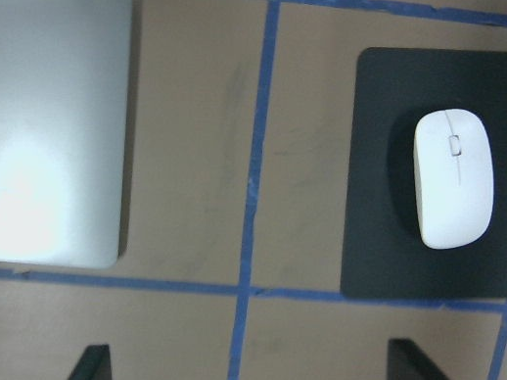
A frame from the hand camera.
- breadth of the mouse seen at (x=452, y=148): 6.0 cm
